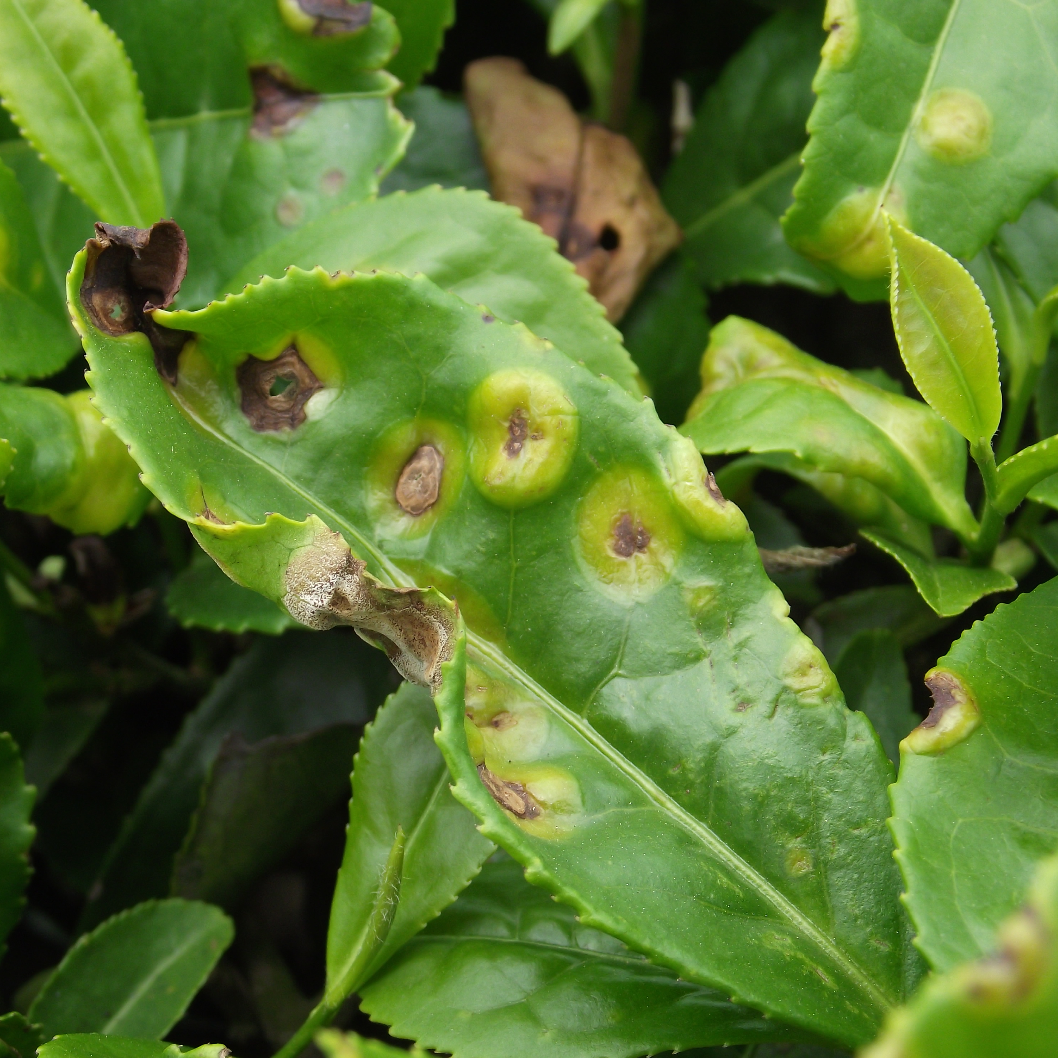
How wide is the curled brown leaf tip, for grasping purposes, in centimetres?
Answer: 0.8 cm
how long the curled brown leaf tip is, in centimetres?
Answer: 1.2 cm
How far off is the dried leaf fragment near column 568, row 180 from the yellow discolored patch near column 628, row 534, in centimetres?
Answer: 5.1 cm
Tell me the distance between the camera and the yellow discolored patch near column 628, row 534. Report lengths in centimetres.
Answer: 13.5 cm
